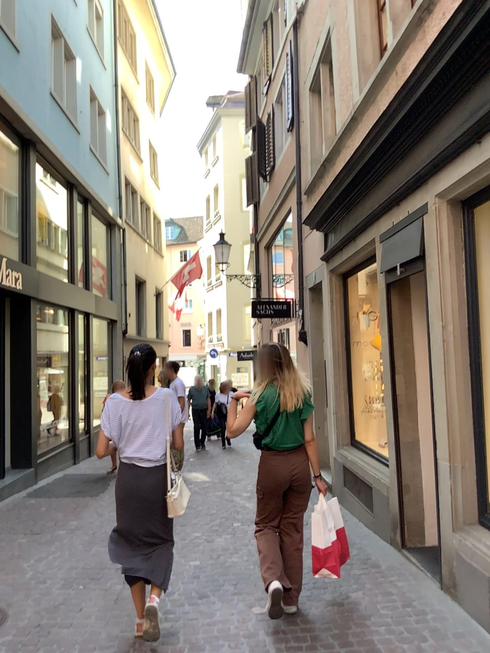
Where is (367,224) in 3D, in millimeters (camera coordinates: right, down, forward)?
(1083, -893, 4852)

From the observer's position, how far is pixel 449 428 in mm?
3371

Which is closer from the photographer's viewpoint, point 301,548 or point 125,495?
point 125,495

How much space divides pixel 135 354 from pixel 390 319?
7.77ft

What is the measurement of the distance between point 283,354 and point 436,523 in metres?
1.76

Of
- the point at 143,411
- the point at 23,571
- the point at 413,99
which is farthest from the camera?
the point at 23,571

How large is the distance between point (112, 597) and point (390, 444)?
2.41 m

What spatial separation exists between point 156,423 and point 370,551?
2348mm

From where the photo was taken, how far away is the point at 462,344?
131 inches

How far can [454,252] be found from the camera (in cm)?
337

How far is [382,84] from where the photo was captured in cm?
397

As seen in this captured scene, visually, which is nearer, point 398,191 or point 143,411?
point 143,411

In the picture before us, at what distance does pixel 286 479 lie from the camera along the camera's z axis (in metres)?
3.31

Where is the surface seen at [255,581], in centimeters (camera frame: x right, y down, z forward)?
(6, 180, 381)

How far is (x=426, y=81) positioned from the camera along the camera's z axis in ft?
10.4

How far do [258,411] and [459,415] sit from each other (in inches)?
48.4

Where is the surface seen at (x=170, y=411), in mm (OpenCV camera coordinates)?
(-432, 496, 3133)

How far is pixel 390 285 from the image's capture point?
4.48 meters

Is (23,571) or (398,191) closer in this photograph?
(398,191)

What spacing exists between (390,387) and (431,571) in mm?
1389

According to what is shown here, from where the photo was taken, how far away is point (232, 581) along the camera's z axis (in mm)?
3820

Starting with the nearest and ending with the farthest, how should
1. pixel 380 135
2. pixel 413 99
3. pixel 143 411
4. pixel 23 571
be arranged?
pixel 143 411 → pixel 413 99 → pixel 380 135 → pixel 23 571

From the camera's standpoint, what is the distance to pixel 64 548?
4.68 m
